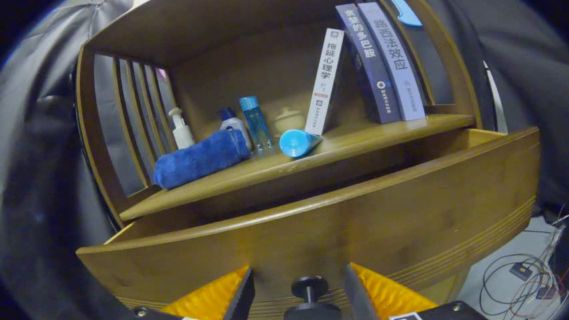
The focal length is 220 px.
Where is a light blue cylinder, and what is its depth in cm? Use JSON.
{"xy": [298, 142], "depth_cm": 23.0}
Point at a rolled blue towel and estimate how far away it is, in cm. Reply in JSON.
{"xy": [200, 158], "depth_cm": 32.7}
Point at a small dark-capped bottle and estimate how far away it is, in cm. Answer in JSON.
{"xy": [231, 123], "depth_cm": 50.0}
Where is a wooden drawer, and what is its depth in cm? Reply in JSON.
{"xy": [374, 217], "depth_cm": 13.5}
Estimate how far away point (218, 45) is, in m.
0.464
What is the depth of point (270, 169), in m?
0.238
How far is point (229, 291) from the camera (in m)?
0.108
